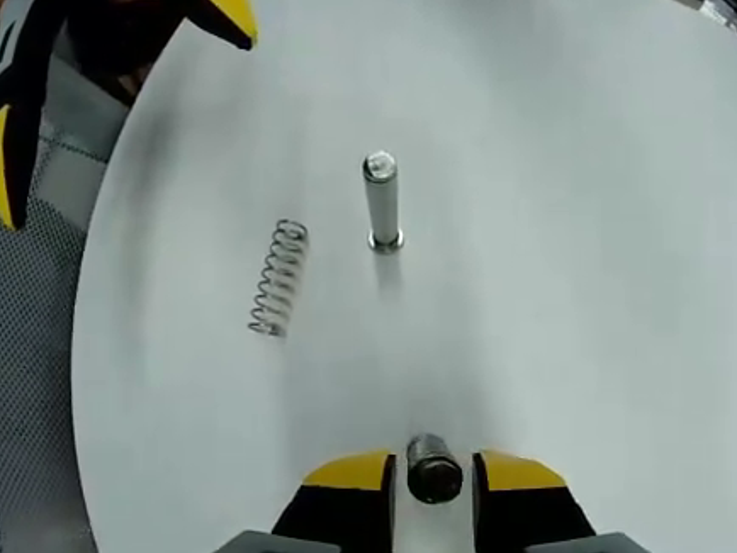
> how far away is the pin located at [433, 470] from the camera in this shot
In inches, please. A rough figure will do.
4 in
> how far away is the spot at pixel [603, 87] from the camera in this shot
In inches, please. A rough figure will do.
8 in
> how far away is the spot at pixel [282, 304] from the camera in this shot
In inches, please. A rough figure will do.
6 in
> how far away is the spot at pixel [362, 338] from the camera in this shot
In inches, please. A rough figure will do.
6 in
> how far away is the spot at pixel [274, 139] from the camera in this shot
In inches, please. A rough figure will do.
8 in
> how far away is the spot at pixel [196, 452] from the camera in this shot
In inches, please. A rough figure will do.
5 in
